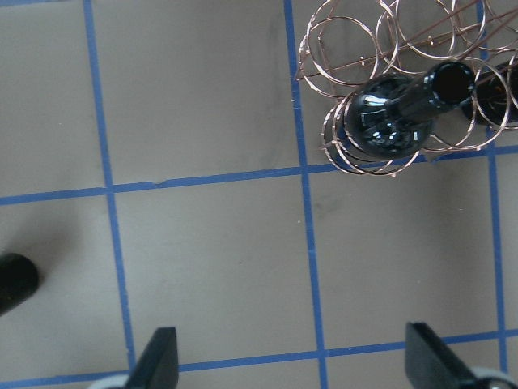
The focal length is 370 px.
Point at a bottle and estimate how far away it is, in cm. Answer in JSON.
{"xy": [392, 111], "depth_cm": 28.2}
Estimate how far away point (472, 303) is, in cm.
48.2
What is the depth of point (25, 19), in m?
0.45
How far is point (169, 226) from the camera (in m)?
0.47
